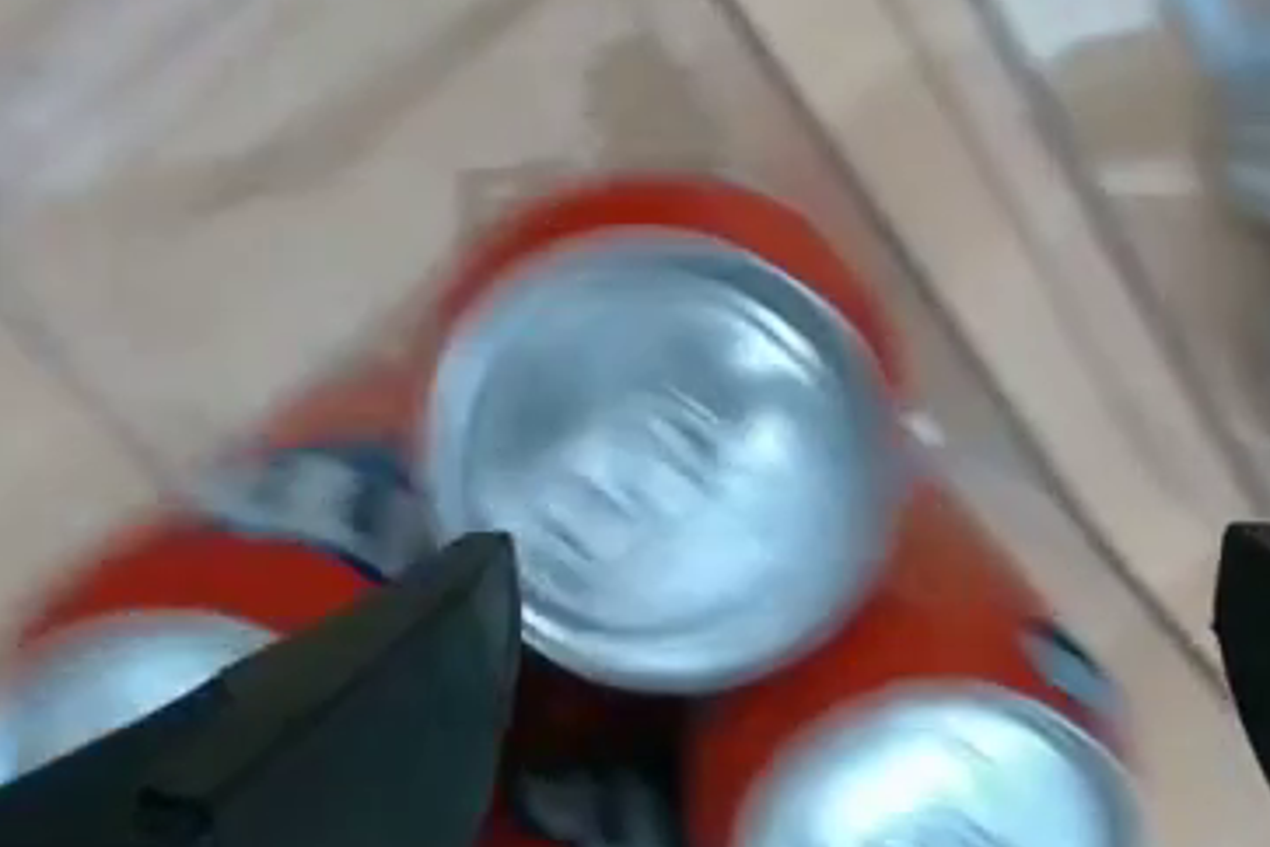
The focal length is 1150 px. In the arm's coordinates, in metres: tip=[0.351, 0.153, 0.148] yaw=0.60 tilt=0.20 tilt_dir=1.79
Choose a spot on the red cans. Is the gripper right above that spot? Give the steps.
Red cans: pixel (662, 460)
Going straight down, the gripper lands at: (816, 500)
Error right in the picture ≈ -0.020 m
Error up in the picture ≈ 0.006 m
Picture right, in the arm's axes = (cos(yaw), sin(yaw)) = (cos(0.60), sin(0.60)) = (0.825, 0.565)
Picture up, in the arm's axes = (-sin(yaw), cos(yaw)) = (-0.565, 0.825)
Move = error right · picture right + error up · picture up = -0.020 · (0.825, 0.565) + 0.006 · (-0.565, 0.825) = (-0.020, -0.006) m
Target = tip + move = (0.351, 0.153) + (-0.020, -0.006) = (0.331, 0.147) m
Distance to move = √((-0.020)² + (-0.006)²) = 0.021 m
Lined up (within 0.02 m)? 0.021 ≥ 0.02, so no
